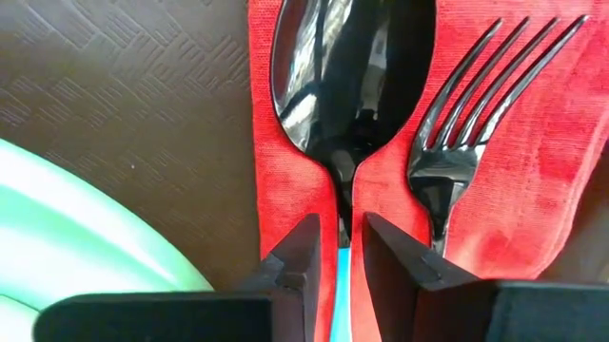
jaw tip to the spoon distance	5.4 centimetres
jaw tip to the red napkin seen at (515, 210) distance	6.2 centimetres
